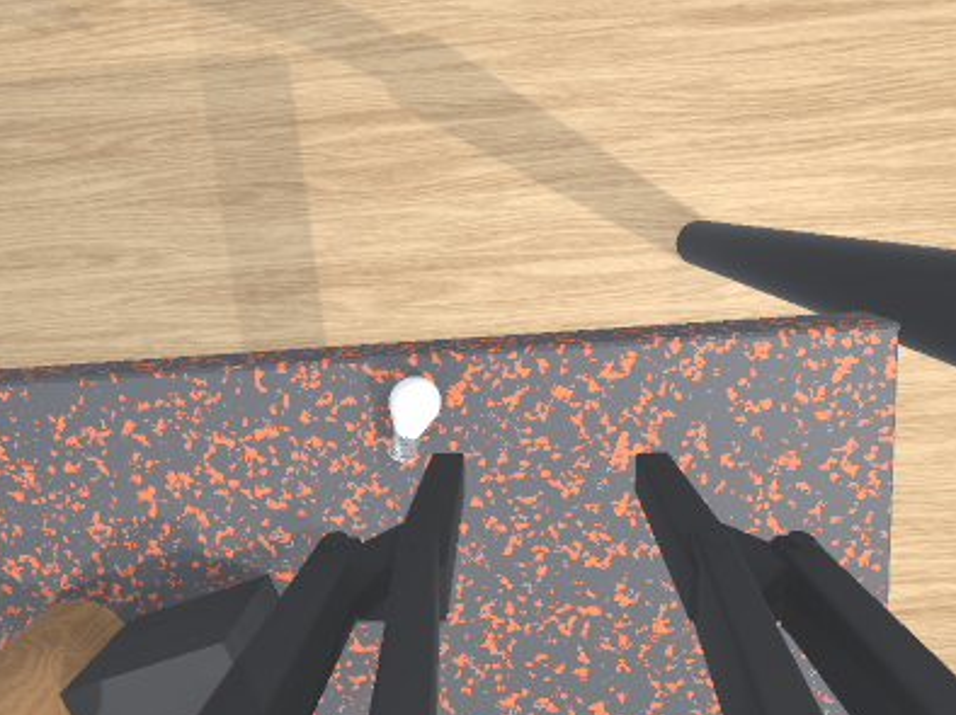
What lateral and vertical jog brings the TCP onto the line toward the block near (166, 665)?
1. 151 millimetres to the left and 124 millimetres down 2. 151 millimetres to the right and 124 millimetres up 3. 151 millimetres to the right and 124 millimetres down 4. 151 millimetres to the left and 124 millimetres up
1. 151 millimetres to the left and 124 millimetres down
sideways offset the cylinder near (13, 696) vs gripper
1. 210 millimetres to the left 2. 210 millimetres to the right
1. 210 millimetres to the left
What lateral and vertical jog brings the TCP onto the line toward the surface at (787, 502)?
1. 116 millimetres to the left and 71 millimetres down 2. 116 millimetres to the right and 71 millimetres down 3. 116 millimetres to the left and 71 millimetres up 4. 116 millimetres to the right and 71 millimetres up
2. 116 millimetres to the right and 71 millimetres down
